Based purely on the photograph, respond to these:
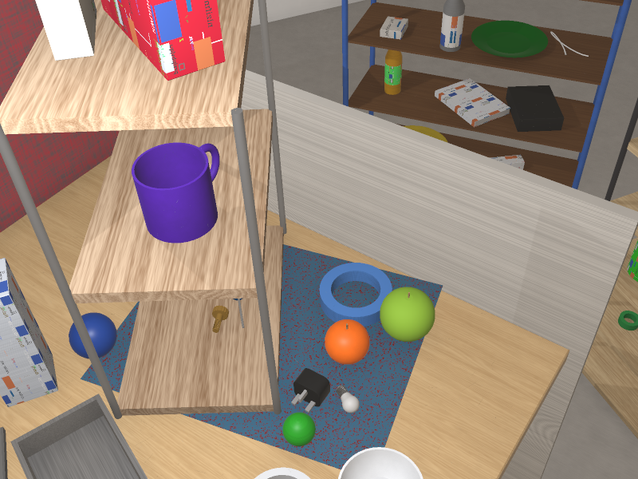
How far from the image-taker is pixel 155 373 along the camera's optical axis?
3.273 ft

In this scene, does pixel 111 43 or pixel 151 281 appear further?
pixel 151 281

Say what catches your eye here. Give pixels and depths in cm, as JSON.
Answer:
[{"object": "plug", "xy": [310, 389], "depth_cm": 94.6}]

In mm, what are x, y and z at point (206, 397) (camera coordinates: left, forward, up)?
(153, 966, -215)

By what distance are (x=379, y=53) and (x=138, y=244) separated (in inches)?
103.78

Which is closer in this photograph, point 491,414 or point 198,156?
point 198,156

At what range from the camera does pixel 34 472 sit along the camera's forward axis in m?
0.910

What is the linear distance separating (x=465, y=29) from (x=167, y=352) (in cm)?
177.0

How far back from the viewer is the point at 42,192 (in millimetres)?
1285

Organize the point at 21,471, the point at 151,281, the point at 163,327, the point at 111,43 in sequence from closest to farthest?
1. the point at 111,43
2. the point at 151,281
3. the point at 21,471
4. the point at 163,327

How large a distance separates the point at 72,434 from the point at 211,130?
1.492 feet

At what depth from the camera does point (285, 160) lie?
1408 mm

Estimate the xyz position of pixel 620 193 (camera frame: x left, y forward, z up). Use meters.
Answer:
(-1.077, 2.537, 0.164)

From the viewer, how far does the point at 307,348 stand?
3.411ft

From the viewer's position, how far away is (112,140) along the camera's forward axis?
137.7cm

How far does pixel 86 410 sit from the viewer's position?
94.1cm

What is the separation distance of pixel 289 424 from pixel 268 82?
469 mm

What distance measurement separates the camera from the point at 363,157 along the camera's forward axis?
127.2cm
